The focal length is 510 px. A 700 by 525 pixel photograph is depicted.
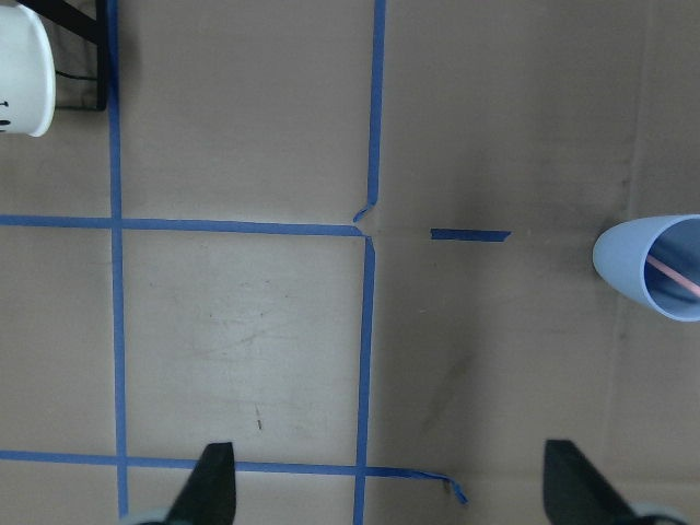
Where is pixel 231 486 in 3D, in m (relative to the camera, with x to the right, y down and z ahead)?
(-0.035, 0.063, 0.142)

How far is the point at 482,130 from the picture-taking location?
460 millimetres

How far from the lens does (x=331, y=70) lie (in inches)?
17.92

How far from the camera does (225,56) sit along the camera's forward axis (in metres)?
0.455

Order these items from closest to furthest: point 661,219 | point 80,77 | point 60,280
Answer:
point 661,219 < point 80,77 < point 60,280

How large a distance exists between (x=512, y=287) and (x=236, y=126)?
29.7 centimetres

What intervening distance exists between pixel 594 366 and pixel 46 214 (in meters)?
0.541

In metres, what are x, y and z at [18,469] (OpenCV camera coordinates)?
(-0.342, 0.211, 0.510)

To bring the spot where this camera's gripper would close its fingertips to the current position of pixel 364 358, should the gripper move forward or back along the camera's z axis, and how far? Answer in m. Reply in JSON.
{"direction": "forward", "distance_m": 0.329}

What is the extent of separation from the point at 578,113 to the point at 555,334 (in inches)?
8.08

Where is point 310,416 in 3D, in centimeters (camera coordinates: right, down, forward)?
(-4.4, 15.2, 49.8)

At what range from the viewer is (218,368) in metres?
0.493

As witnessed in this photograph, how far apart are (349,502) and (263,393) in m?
0.142

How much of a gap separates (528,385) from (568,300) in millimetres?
91

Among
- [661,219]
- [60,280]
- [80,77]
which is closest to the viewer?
[661,219]

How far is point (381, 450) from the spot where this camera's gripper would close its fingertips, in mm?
364

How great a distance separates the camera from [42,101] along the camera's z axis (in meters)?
0.358

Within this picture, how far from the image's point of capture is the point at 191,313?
1.595 ft

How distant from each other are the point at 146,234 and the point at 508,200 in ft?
1.115

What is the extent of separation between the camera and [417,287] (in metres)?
0.480

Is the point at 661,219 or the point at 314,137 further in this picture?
the point at 314,137

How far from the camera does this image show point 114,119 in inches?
18.23

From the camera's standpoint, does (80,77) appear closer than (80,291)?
Yes

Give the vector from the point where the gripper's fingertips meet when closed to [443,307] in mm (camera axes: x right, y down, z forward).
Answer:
(73, -15, 321)

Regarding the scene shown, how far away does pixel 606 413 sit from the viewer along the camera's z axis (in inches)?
19.37

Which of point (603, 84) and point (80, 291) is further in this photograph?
point (80, 291)

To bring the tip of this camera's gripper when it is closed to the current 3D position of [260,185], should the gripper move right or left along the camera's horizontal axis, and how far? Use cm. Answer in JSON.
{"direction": "left", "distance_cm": 9.9}
